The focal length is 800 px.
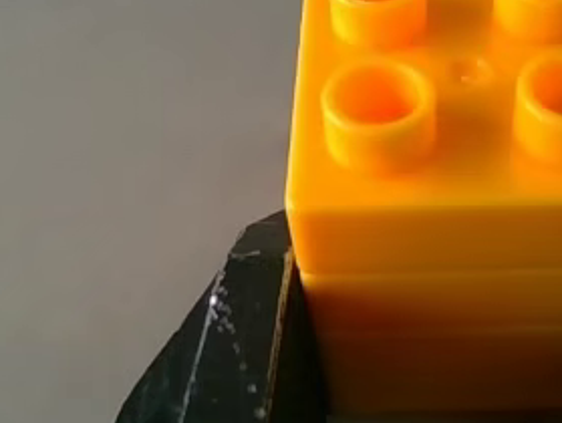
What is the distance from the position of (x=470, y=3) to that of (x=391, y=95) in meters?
0.018

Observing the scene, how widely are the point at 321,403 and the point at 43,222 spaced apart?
5.0 cm

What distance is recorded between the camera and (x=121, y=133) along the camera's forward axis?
0.404 ft

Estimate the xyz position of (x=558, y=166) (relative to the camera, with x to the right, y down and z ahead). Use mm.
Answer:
(24, -4, 65)

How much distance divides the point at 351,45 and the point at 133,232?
0.046 m

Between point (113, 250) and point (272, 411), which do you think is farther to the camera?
point (113, 250)

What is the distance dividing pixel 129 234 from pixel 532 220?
0.202ft

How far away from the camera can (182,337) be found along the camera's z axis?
7.1 centimetres

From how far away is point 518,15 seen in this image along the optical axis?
0.247 feet

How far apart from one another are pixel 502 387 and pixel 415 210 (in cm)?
2.9

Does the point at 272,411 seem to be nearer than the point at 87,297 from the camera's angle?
Yes

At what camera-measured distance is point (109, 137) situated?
0.402 feet

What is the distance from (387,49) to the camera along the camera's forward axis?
78 millimetres

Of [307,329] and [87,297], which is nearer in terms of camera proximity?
[307,329]

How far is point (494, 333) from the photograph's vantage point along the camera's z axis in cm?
7.7

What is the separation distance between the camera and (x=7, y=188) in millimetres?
118

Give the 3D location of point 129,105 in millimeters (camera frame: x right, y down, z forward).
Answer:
(-23, -17, 127)

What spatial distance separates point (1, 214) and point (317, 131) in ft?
0.198

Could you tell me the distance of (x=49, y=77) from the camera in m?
0.133

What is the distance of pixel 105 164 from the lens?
0.120 m

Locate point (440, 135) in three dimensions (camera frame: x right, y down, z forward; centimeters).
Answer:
(1.4, -0.7, 7.0)
